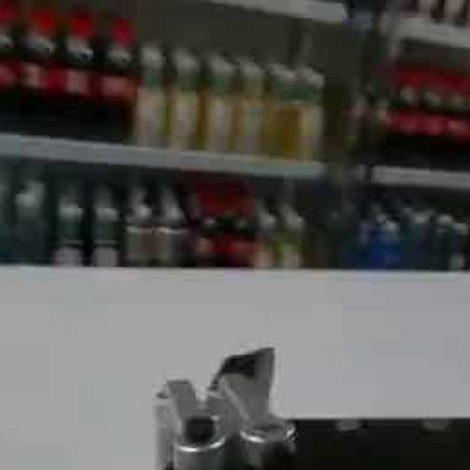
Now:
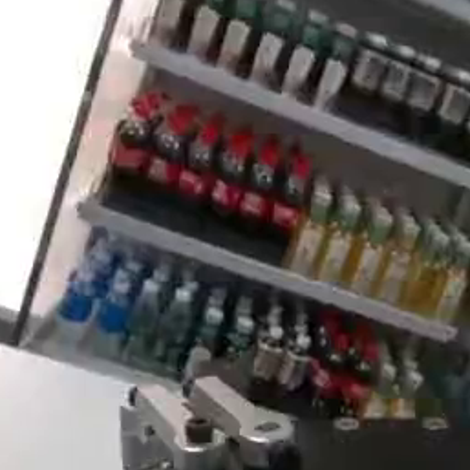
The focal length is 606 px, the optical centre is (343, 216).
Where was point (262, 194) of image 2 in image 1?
[84, 71]
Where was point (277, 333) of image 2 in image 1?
[143, 214]
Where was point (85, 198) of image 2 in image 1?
out of view
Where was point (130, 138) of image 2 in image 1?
out of view
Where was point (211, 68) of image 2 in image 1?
out of view
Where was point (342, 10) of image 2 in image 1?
out of view
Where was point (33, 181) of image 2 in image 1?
out of view
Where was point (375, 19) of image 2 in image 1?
out of view
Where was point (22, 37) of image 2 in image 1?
out of view
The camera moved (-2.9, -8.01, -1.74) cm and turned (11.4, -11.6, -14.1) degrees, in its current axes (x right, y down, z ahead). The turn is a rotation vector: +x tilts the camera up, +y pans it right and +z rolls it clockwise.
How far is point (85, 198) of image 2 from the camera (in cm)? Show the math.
In image 1: out of view, so can't triangulate
Depth ≈ 127.4 cm
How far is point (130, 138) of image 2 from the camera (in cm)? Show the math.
In image 1: out of view, so can't triangulate
Depth ≈ 126.8 cm
